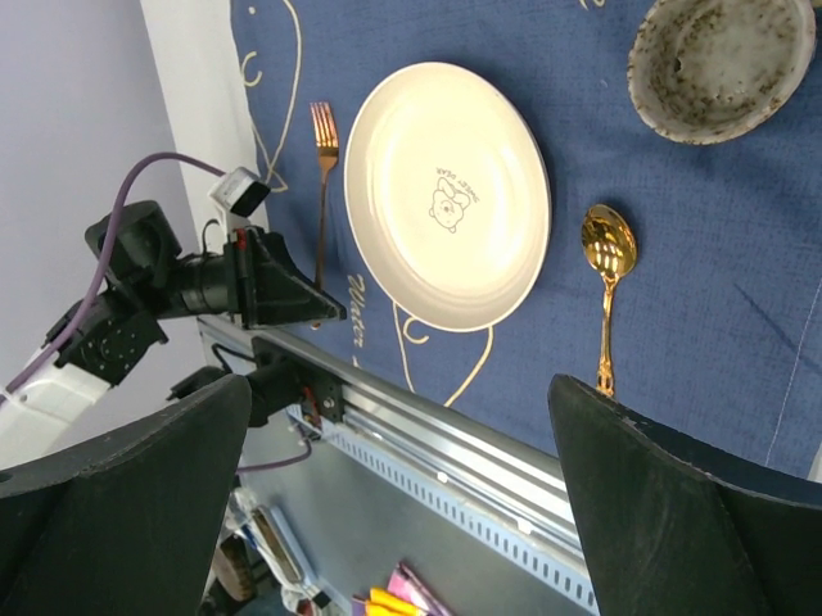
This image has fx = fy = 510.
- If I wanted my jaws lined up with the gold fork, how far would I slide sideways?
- left by 0.078 meters
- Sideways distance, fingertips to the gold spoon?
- right by 0.124 meters
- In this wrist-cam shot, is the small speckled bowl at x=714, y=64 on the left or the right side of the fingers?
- right
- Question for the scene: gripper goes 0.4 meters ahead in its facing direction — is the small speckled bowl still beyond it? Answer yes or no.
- no
